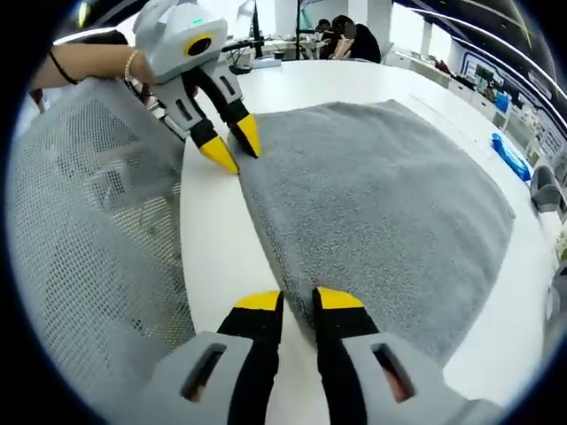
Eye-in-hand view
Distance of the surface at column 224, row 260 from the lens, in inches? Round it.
It's roughly 5 in from the lens.
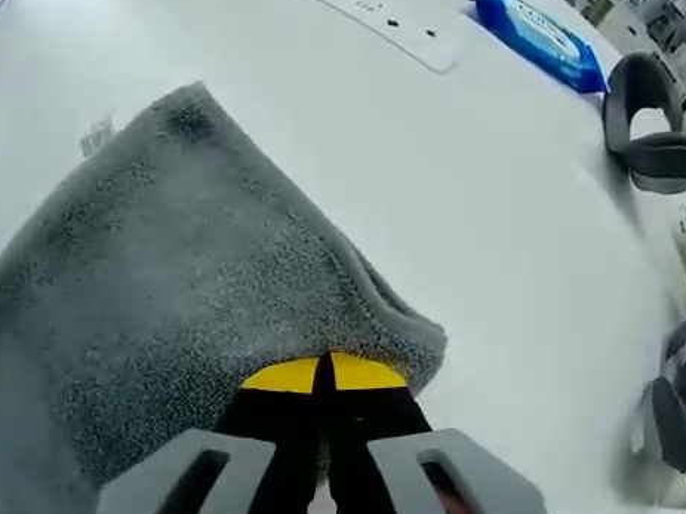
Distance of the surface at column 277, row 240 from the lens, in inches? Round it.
It's roughly 5 in from the lens.
